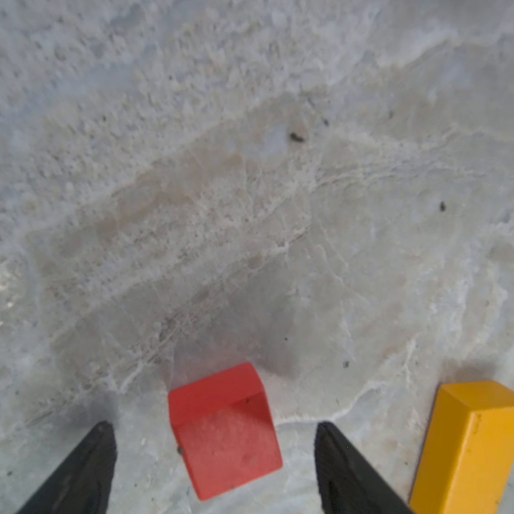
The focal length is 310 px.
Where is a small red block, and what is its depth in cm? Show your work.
Position in the image: (225, 451)
Edges: (179, 449), (271, 414)
Size in pixels = sqrt((271 - 179)**2 + (449 - 414)**2) = 98 px
True size ~ 2.9 cm
Depth = focal length * true size / size in pixels = 310 * 2.9 / 98 = 9.2 cm
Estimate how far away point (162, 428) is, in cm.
10.6
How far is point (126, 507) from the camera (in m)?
0.112
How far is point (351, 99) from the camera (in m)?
0.090
